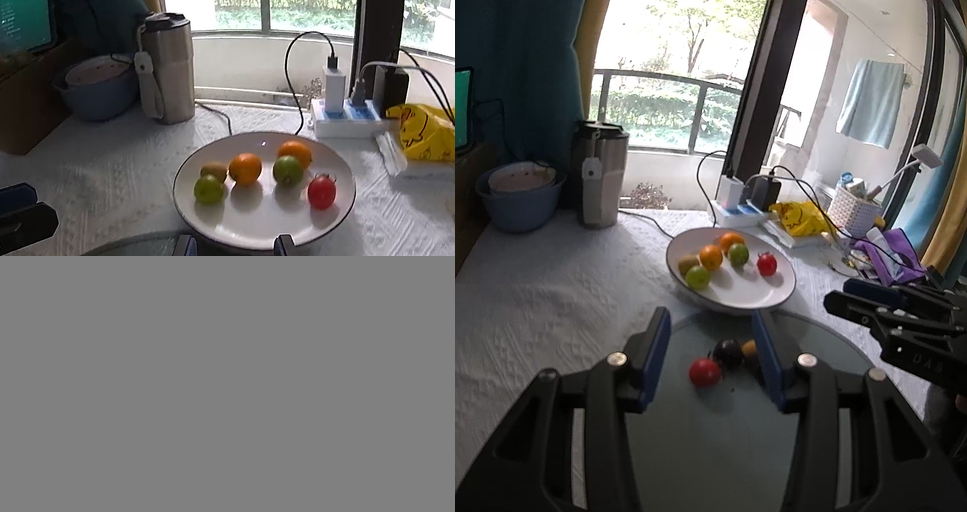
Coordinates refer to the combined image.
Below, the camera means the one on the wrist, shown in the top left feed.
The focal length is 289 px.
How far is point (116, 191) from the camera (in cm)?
32.4
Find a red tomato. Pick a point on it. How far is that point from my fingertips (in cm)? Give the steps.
Where the fingertips would meet: pixel (236, 246), depth ≈ 12.9 cm
Red tomato: pixel (321, 191), depth ≈ 25.8 cm
Forward = object depth − fingertip depth = 25.8 − 12.9 = 12.9 cm
Right of the fingertips ≈ 8.0 cm
Down from the fingertips ≈ -1.4 cm
Total distance = √(forward² + right² + down²) = √(12.9² + 8.0² + (-1.4)²) = 15.2 cm
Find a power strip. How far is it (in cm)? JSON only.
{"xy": [346, 120], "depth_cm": 36.6}
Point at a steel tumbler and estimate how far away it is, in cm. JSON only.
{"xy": [168, 72], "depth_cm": 38.1}
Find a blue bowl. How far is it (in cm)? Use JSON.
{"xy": [98, 90], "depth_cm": 40.1}
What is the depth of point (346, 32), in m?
1.618
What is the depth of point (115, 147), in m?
0.395
